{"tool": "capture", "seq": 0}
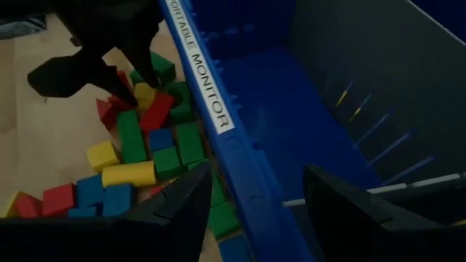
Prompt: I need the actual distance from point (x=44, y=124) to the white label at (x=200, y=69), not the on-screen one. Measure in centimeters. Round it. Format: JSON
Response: {"result_cm": 33}

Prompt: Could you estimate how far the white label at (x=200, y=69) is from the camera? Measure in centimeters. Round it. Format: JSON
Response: {"result_cm": 15}

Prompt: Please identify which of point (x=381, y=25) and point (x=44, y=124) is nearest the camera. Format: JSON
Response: {"result": "point (x=381, y=25)"}

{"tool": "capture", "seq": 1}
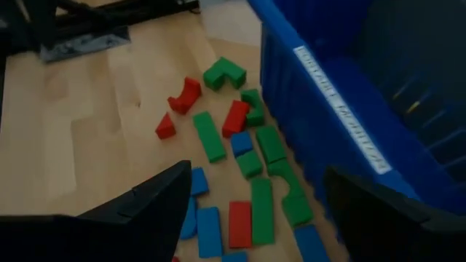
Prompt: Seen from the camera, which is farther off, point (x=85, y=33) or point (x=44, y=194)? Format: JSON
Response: {"result": "point (x=85, y=33)"}

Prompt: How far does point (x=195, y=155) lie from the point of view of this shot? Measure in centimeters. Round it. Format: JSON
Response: {"result_cm": 39}

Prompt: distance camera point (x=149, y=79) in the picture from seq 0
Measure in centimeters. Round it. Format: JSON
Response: {"result_cm": 36}

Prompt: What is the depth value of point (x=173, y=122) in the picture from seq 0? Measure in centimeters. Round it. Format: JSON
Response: {"result_cm": 35}

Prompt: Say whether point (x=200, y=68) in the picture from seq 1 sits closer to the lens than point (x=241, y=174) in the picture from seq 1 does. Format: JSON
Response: {"result": false}

